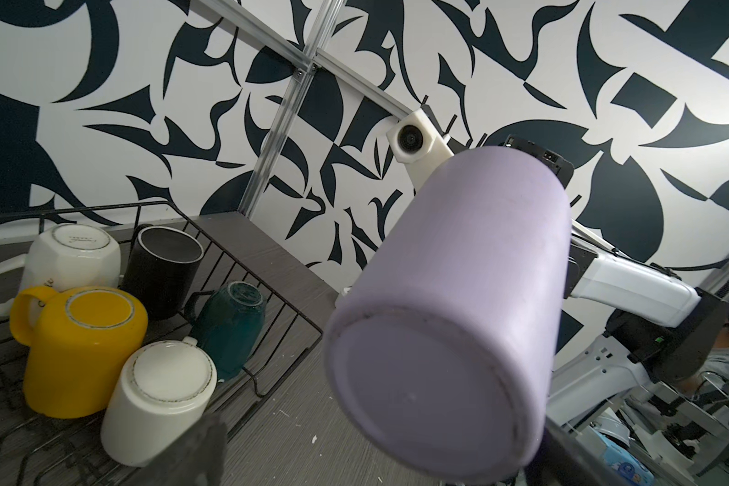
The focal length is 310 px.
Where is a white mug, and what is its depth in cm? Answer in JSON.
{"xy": [168, 379], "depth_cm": 29.3}
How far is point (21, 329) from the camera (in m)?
0.311
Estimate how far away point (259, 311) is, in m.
0.402
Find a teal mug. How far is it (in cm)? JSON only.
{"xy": [229, 322], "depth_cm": 37.9}
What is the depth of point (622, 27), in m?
0.605
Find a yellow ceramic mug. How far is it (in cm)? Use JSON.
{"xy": [85, 335], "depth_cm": 26.9}
